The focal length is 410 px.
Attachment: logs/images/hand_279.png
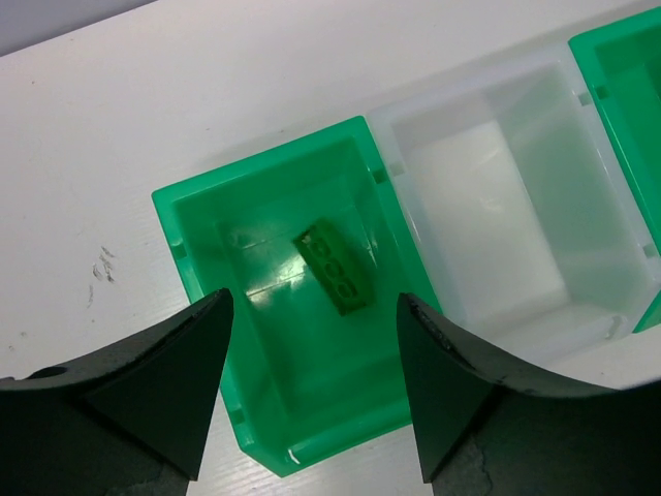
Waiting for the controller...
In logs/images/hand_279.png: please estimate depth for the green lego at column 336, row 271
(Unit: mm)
About 270 mm.
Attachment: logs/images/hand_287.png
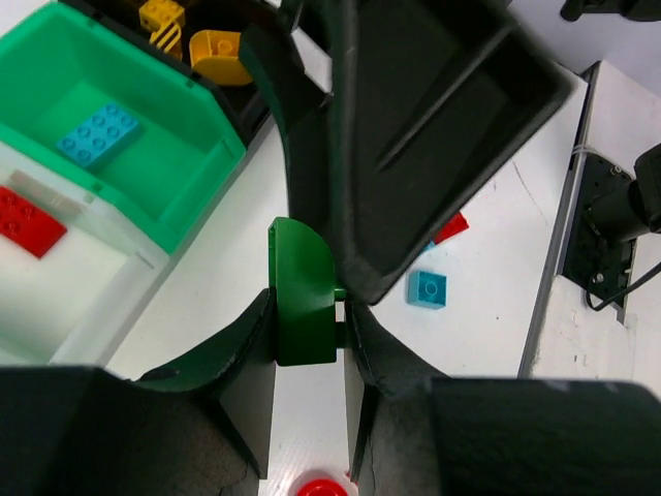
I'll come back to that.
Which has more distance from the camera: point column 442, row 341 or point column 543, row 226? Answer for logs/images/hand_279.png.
Point column 543, row 226.
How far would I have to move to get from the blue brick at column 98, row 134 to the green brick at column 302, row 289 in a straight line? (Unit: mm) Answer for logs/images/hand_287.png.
About 311 mm.
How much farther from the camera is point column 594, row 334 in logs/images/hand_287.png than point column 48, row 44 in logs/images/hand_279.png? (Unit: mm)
164 mm.
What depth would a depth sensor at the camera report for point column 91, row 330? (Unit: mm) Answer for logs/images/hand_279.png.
About 281 mm.
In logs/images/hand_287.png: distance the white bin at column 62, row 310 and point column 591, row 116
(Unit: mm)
About 680 mm.
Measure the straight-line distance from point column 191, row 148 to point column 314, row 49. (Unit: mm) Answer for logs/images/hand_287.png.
About 199 mm.
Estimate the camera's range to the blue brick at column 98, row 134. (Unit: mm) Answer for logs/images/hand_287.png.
About 346 mm.
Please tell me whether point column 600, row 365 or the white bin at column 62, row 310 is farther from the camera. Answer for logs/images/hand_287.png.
Point column 600, row 365.
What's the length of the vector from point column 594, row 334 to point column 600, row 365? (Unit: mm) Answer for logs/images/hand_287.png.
About 34 mm.
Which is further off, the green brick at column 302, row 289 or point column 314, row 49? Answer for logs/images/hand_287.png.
Point column 314, row 49.
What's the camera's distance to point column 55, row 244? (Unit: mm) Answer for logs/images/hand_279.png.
About 284 mm.
